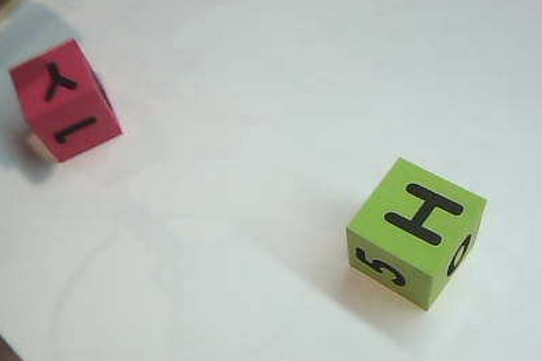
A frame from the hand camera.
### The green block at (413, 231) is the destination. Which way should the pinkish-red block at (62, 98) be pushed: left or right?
Right.

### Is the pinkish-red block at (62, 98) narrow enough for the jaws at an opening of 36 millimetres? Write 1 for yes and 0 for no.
0

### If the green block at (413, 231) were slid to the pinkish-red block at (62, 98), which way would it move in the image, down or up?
Up.

